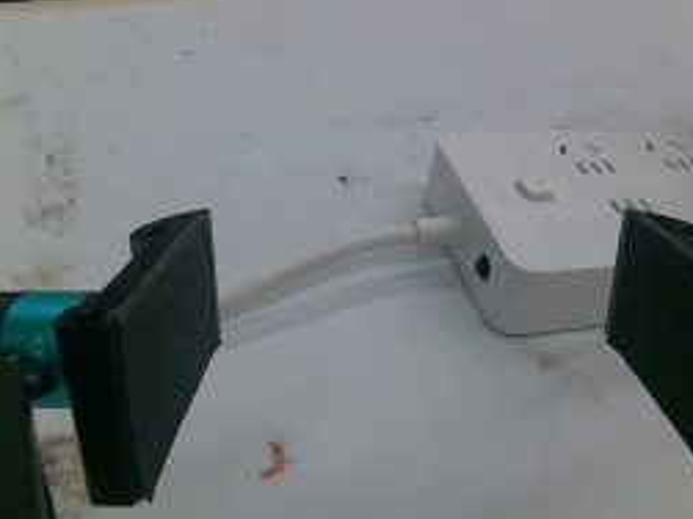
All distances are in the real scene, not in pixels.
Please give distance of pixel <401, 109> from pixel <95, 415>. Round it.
28 cm
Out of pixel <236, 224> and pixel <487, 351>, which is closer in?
pixel <487, 351>
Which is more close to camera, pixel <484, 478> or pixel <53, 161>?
pixel <484, 478>
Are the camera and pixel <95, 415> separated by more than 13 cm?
no
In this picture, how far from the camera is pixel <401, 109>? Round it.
32 cm
